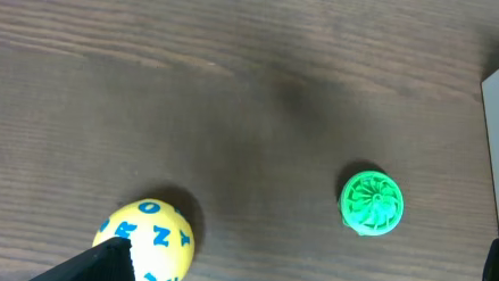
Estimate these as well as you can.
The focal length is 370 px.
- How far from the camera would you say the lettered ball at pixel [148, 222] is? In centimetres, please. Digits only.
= 24.0
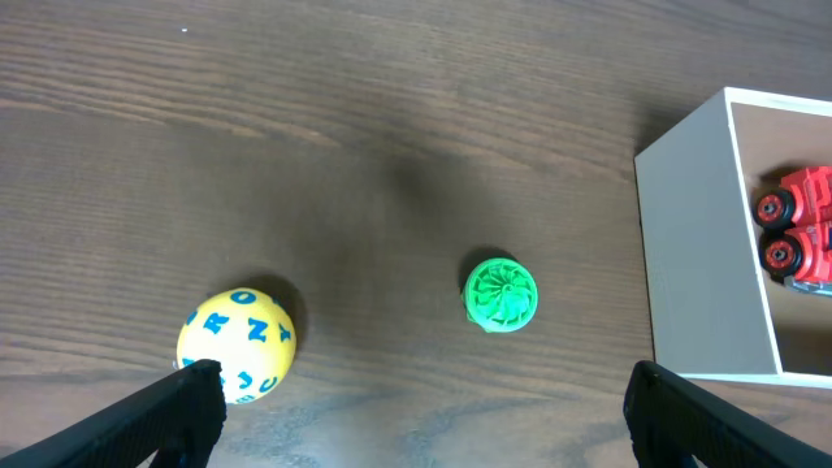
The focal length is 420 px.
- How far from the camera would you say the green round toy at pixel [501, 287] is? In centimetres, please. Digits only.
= 29.4
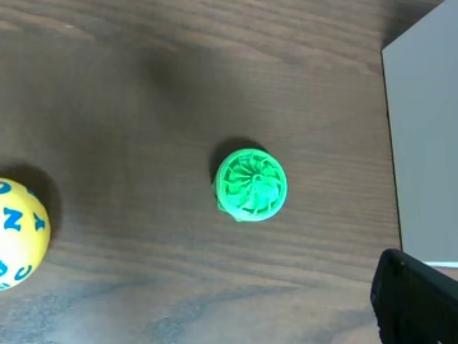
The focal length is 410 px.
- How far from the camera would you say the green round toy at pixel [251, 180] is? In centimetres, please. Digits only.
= 29.3
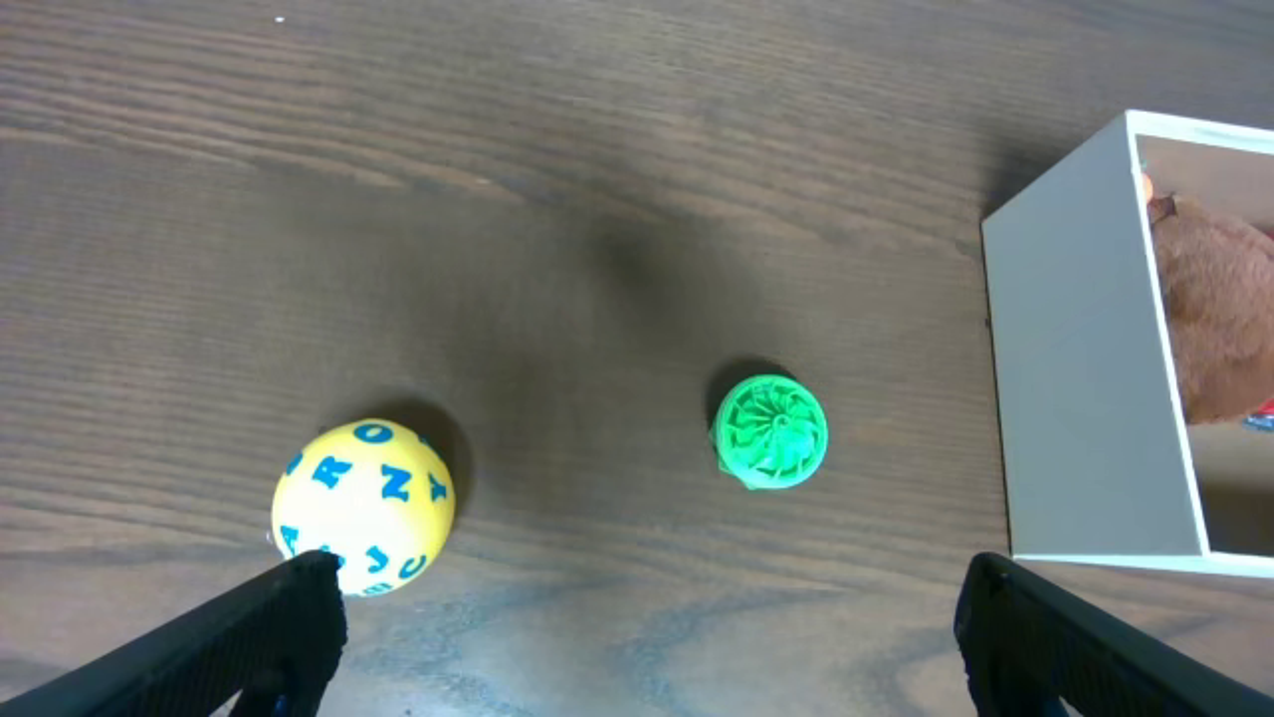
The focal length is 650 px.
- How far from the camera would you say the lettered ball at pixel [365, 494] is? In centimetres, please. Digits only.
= 22.9
